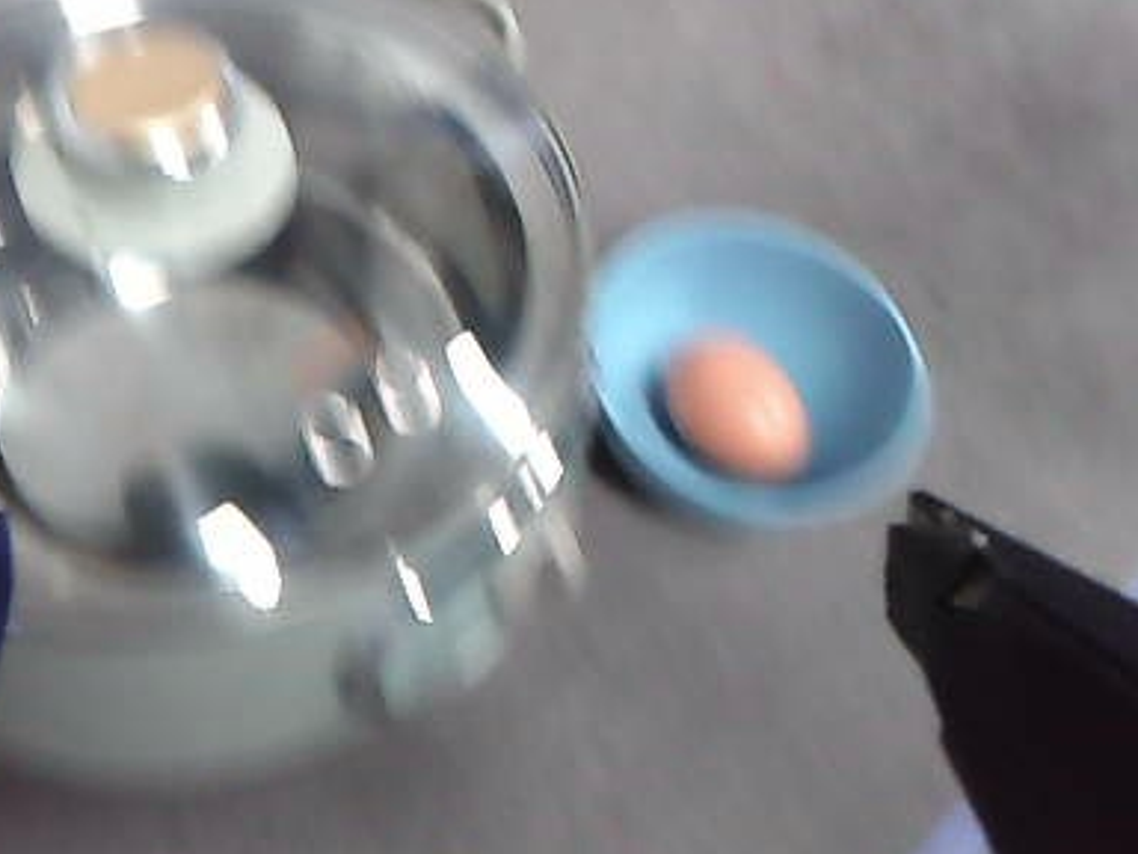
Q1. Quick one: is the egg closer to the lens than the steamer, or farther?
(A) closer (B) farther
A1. B

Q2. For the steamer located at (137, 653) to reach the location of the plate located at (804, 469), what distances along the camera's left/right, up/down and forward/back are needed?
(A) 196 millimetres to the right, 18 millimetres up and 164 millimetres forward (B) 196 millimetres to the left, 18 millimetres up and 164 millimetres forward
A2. A

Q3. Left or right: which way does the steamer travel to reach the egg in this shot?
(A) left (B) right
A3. B

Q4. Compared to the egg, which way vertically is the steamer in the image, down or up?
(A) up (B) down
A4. B

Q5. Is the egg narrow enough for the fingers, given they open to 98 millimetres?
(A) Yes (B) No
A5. A

